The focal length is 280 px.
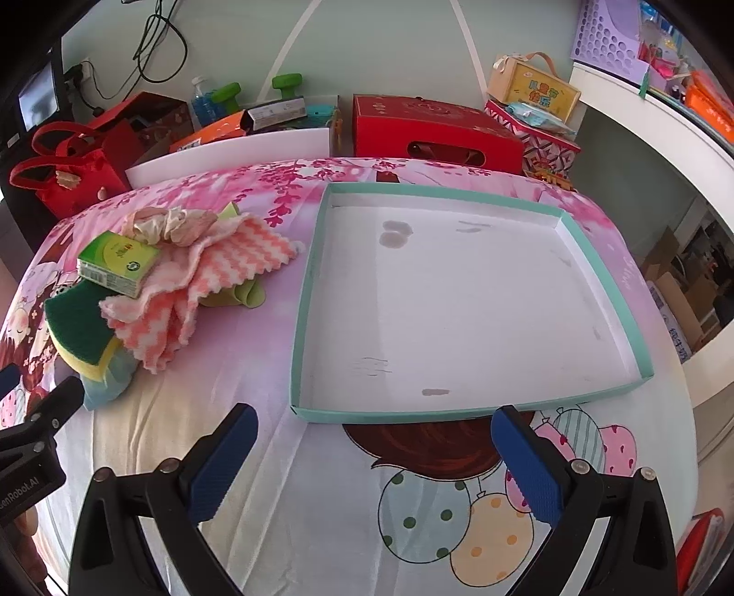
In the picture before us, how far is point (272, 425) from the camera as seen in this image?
162 mm

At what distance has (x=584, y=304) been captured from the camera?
0.748 feet

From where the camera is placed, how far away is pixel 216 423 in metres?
0.158

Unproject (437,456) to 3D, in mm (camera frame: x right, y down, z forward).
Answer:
(40, 82, 158)

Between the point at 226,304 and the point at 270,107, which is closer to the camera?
the point at 226,304

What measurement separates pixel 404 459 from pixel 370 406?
1.56 inches

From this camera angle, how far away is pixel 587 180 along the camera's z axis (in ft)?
2.278

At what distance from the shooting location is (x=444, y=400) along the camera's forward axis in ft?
0.578

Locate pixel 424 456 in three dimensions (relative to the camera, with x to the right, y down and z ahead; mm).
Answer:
(32, 81, 157)

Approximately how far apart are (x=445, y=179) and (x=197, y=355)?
356 millimetres

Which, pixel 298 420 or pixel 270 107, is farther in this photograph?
pixel 270 107

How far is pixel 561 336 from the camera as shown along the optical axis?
0.675 feet

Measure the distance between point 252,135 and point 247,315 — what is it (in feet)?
1.120

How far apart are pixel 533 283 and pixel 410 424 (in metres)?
0.180

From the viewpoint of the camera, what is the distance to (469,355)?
0.194 meters

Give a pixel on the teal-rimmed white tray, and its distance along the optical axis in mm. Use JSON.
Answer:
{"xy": [413, 415], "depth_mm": 145}

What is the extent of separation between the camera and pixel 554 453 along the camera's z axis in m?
0.069

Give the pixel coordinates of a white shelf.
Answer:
(665, 138)
